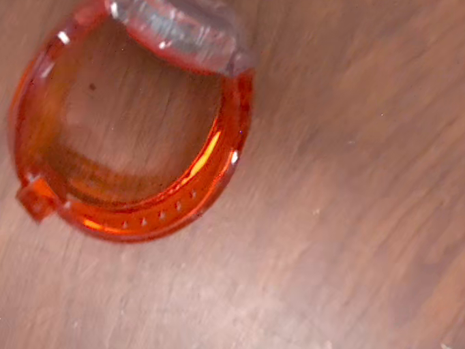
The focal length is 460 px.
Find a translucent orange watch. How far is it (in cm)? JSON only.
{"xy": [183, 26], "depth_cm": 11.7}
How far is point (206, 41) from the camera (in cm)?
11.9
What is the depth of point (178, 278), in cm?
15.8
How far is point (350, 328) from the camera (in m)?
0.165
